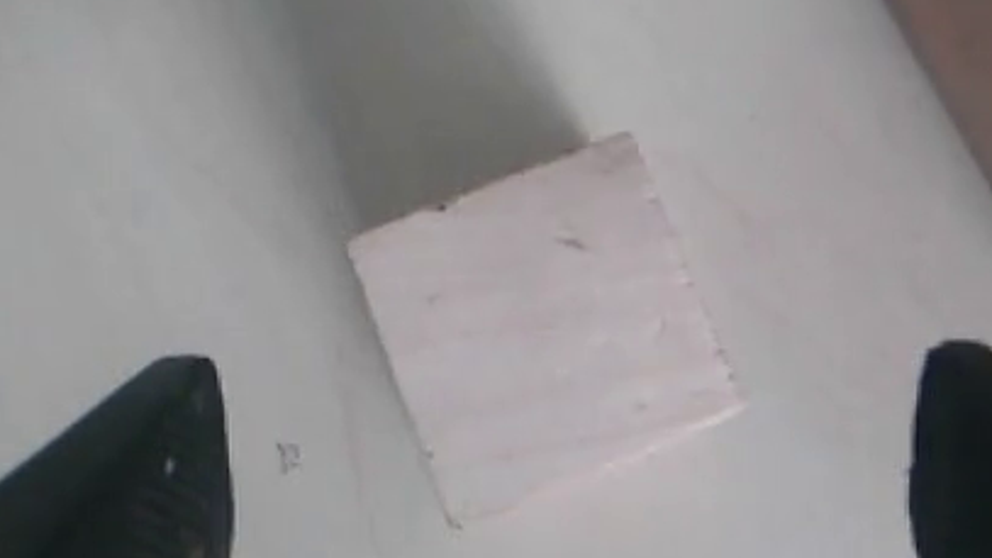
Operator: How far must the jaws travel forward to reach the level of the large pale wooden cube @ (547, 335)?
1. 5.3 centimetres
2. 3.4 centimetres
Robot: 2.
